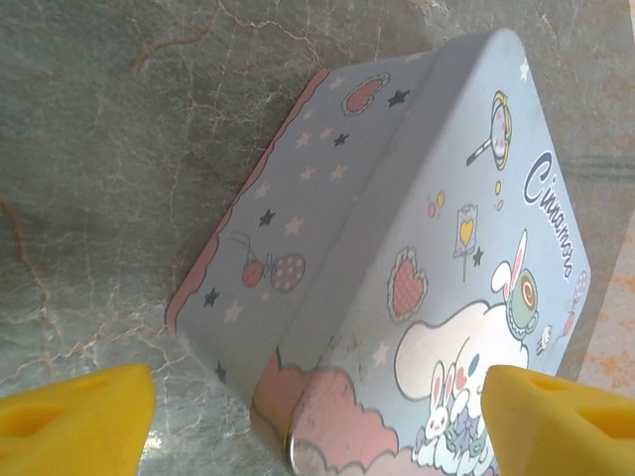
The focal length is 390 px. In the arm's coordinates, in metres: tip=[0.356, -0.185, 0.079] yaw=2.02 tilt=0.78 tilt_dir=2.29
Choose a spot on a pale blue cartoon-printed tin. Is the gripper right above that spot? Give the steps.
Pale blue cartoon-printed tin: pixel (395, 253)
Going straight down, the gripper lands at: (317, 383)
Gap right in the picture: about 0.021 m
Gap up in the picture: about 0.029 m
Picture right, in the arm's axes = (cos(yaw), sin(yaw)) = (cos(2.02), sin(2.02)) = (-0.434, 0.901)
Picture up, in the arm's axes = (-sin(yaw), cos(yaw)) = (-0.901, -0.434)
Move = gap right * picture right + gap up * picture up = 0.021 * (-0.434, 0.901) + 0.029 * (-0.901, -0.434) = (-0.035, 0.006) m
Goal = tip + move = (0.356, -0.185) + (-0.035, 0.006) = (0.321, -0.179) m
Distance to move = sqrt((-0.035)^2 + 0.006^2) = 0.036 m
Lined up (within 0.02 m)? 0.036 >= 0.02, so no
